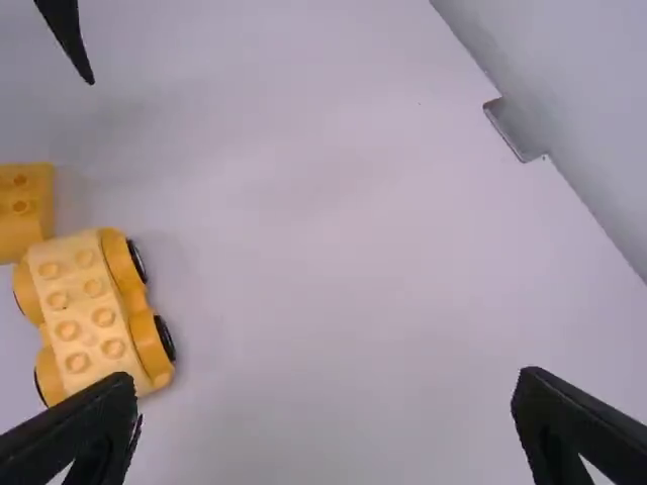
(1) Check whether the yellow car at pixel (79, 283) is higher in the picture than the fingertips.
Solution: Yes
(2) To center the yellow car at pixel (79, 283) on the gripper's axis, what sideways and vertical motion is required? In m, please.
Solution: Left 0.123 metres / down 0.029 metres
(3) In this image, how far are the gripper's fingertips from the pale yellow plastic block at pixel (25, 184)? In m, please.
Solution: Around 0.228 metres
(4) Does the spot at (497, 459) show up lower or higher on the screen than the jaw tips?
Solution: Lower
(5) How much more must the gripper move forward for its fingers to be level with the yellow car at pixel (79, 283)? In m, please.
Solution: Around 0.098 metres
